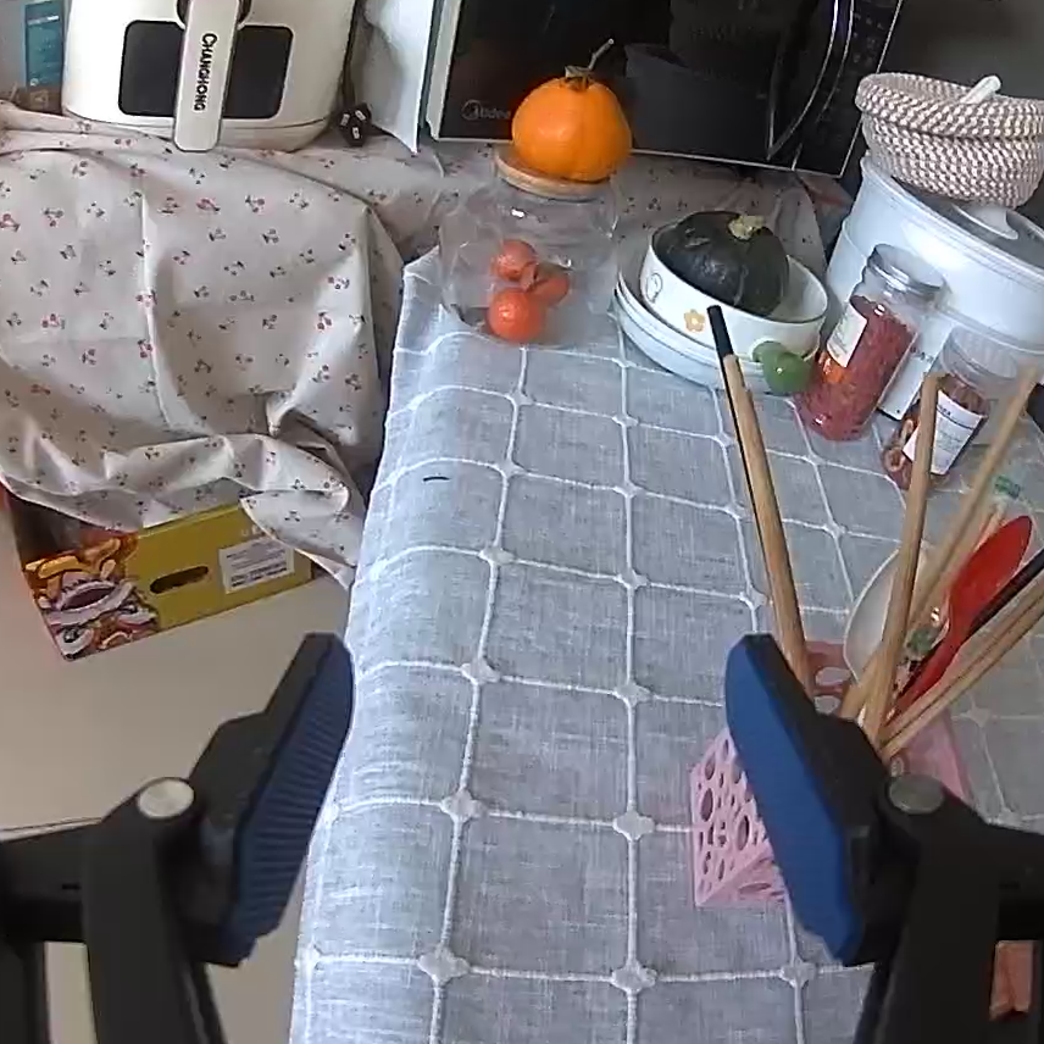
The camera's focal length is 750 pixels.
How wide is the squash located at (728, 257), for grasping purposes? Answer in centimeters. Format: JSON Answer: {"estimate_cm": 10.1}
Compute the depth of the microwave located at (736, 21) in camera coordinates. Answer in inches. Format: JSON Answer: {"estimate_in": 21.3}
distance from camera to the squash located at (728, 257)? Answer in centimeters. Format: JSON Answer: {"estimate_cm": 51.7}
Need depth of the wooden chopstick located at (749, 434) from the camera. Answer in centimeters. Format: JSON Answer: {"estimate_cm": 19.5}
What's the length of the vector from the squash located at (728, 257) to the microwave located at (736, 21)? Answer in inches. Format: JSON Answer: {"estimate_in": 9.0}
